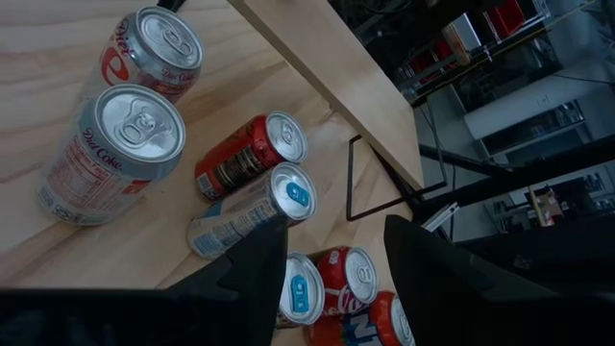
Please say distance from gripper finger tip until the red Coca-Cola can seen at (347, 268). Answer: Estimated at 198 millimetres.
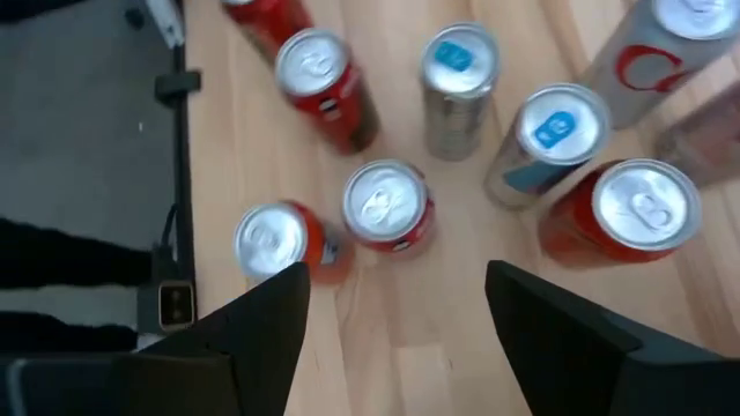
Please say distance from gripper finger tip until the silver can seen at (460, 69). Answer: Estimated at 177 millimetres.
